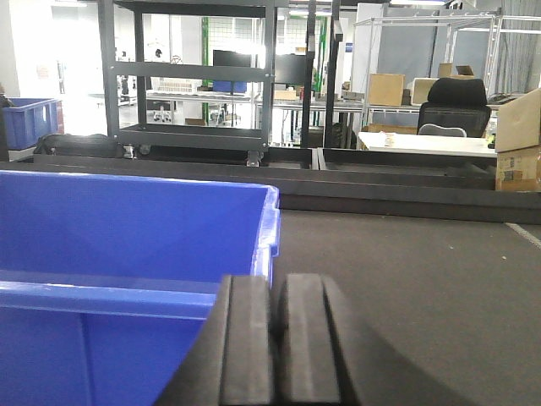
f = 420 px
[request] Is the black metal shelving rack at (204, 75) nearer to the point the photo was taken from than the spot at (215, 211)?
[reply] No
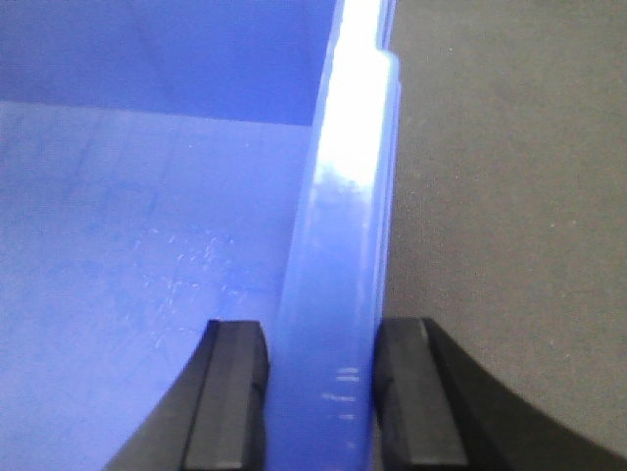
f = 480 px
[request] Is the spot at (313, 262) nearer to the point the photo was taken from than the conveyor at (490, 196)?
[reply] Yes
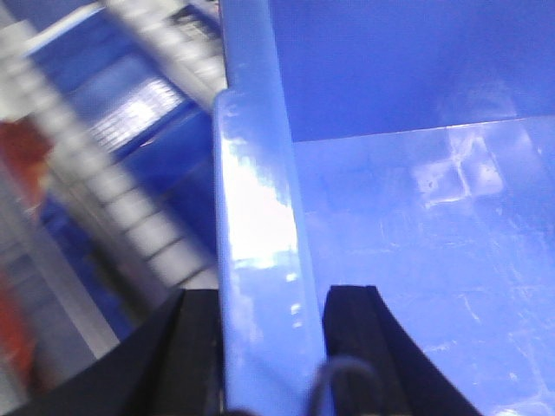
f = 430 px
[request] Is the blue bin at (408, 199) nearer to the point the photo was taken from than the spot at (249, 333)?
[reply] No
